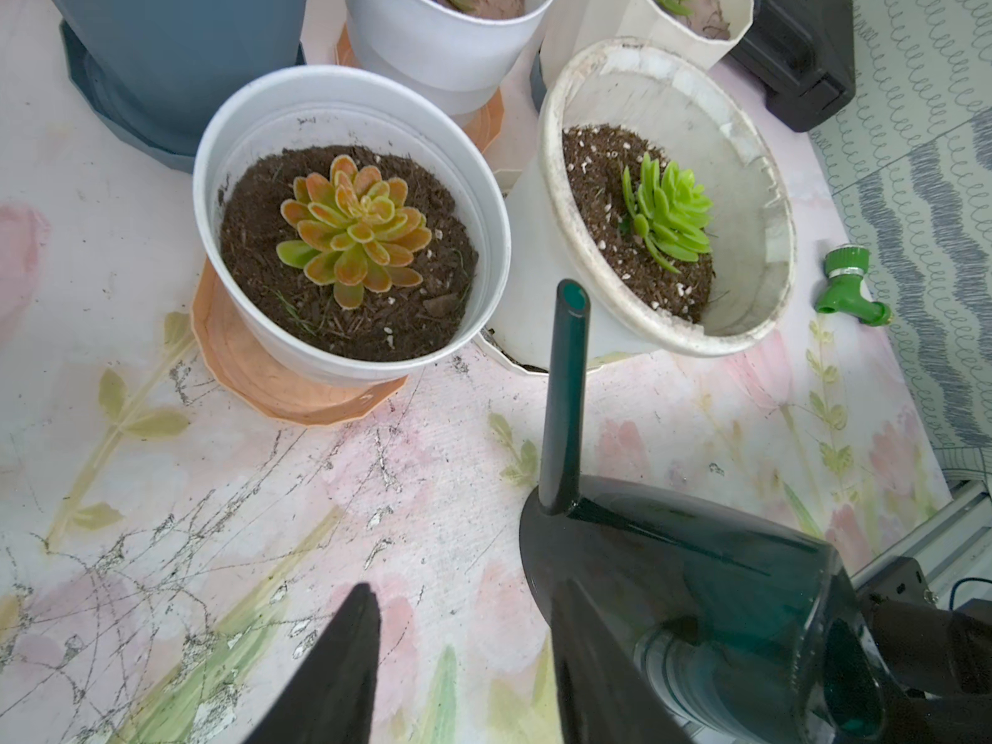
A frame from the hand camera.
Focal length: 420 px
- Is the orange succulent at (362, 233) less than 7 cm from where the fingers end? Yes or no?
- no
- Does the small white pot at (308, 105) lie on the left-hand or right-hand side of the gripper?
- left
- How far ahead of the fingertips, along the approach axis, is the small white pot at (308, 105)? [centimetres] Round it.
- 16 cm
